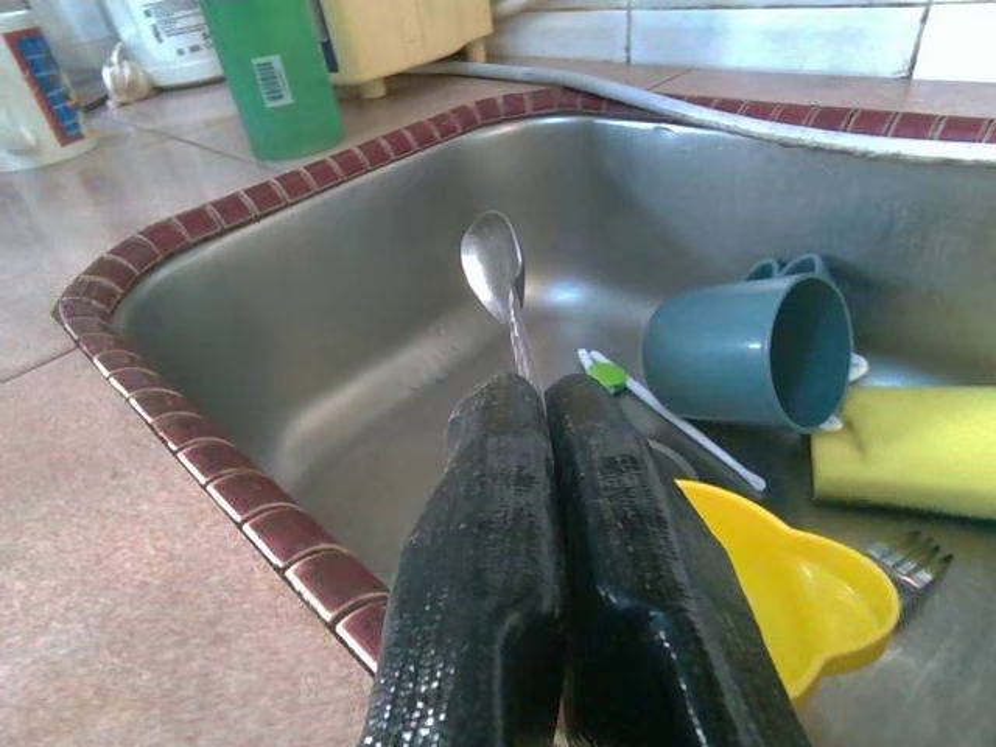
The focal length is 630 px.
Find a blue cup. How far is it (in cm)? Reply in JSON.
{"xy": [752, 350], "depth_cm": 30.0}
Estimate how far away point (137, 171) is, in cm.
41.1
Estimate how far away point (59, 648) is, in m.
0.126
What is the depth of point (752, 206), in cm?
36.0
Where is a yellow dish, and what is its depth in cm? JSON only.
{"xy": [825, 606], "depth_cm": 21.5}
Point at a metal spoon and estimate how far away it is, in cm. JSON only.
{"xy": [503, 263], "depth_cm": 18.7}
